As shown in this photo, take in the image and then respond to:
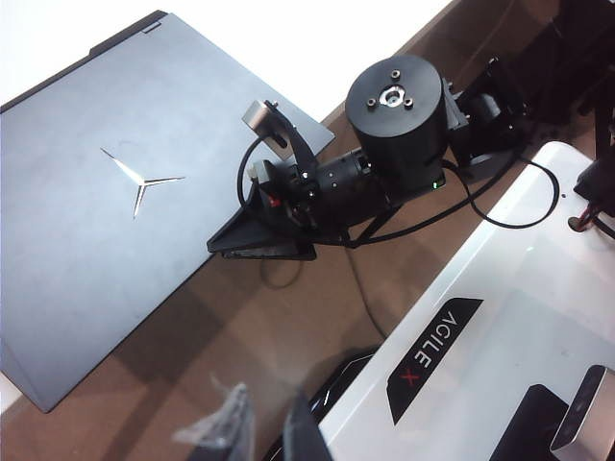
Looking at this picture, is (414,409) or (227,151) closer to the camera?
(414,409)

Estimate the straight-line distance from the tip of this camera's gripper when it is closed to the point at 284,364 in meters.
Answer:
1.047

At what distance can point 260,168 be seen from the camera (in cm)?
29.6

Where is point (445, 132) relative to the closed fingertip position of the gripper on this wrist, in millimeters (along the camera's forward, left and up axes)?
(187, -93, 102)

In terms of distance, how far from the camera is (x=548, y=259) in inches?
18.24

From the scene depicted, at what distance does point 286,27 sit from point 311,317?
77.5cm

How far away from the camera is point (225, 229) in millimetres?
357

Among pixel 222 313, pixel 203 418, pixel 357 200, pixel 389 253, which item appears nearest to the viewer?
pixel 357 200

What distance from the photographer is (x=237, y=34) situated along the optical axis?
0.545 m

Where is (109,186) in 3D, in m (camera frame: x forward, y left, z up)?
(0.399, 0.189, 0.041)

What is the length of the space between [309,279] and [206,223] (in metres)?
0.823

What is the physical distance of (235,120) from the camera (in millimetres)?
456

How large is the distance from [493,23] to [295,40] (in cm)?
162.8

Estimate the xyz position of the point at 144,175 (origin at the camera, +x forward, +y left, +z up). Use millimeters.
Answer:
(411, 161, 53)

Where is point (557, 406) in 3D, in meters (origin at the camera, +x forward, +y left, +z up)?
(0.385, -0.213, -0.154)

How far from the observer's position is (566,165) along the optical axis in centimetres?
52.8

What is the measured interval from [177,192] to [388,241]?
96.0cm

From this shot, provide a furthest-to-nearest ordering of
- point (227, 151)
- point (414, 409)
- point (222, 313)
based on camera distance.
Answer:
point (222, 313), point (227, 151), point (414, 409)

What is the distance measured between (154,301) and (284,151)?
0.562 feet

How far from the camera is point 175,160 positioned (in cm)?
42.3

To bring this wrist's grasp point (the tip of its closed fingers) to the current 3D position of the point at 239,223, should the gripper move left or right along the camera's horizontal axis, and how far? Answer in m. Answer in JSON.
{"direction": "left", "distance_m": 0.053}

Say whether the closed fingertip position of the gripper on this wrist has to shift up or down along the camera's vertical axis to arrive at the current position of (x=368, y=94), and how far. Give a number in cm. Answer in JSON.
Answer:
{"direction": "up", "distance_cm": 12.5}

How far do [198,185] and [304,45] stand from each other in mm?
256

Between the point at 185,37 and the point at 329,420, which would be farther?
the point at 185,37

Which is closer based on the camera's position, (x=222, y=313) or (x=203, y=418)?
(x=203, y=418)

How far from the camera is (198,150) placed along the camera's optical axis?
43.3cm

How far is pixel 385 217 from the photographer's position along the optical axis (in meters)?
0.366
